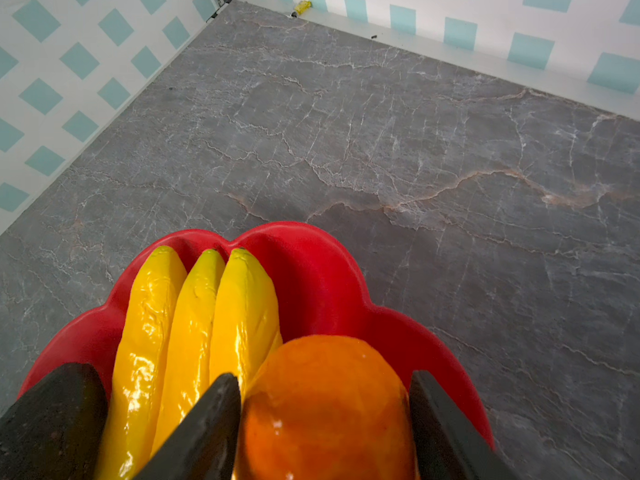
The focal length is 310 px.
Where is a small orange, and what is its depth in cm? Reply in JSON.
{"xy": [327, 447], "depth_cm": 7.1}
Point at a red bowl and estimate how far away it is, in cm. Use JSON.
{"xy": [315, 273], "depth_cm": 16.8}
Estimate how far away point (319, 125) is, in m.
0.265
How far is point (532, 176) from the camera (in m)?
0.195
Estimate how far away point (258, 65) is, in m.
0.325
